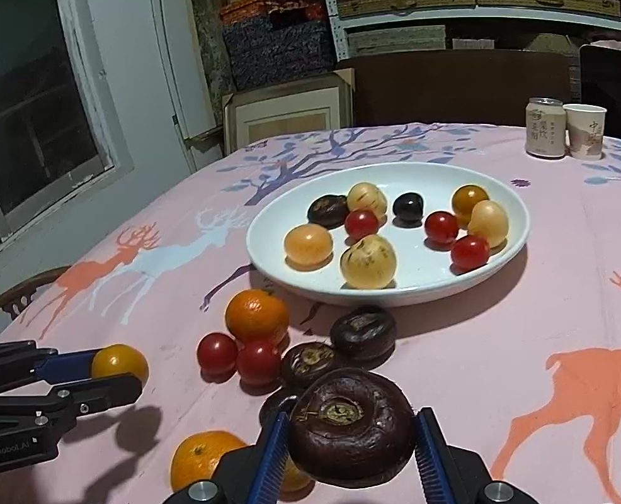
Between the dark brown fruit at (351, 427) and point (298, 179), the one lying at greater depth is point (298, 179).
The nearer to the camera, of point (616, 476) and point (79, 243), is point (616, 476).
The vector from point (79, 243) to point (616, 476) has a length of 62.2 in.
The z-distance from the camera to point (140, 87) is 56.9 in.
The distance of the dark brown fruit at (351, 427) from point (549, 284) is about 9.3 in.
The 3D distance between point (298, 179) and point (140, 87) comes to 50.2 in.
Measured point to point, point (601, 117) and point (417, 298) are 18.9 in apart.
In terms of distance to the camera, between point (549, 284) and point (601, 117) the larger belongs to point (601, 117).
